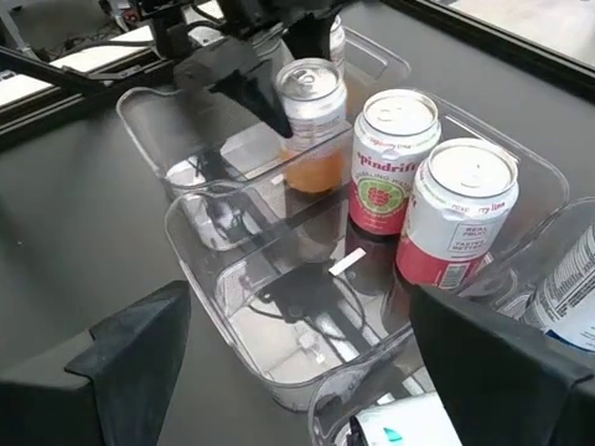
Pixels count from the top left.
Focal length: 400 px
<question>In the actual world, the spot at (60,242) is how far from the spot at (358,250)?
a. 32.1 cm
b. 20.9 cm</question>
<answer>a.</answer>
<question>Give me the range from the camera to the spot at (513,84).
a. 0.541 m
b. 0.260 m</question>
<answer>a.</answer>
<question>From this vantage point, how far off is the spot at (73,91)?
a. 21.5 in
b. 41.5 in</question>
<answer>a.</answer>
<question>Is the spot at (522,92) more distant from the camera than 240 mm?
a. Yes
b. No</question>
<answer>a.</answer>
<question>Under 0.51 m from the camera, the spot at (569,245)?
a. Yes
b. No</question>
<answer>a.</answer>
